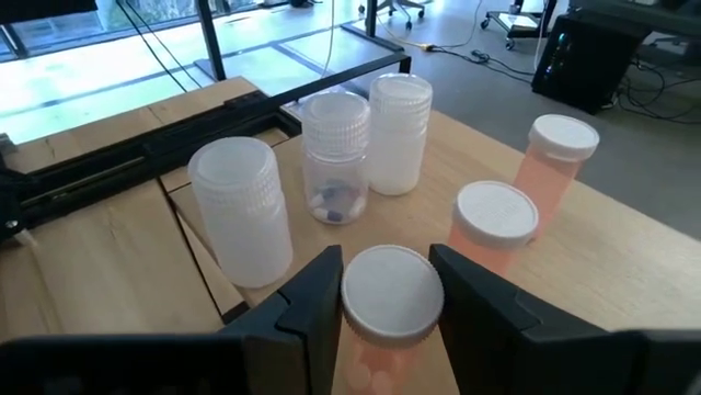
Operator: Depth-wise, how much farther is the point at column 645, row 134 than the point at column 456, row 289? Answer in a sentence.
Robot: The front-to-back separation from the point at column 456, row 289 back to the point at column 645, row 134 is 2013 mm.
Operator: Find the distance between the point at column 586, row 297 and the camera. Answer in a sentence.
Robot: The photo places the point at column 586, row 297 at a depth of 165 mm.
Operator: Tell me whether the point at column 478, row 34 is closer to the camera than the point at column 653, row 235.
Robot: No.
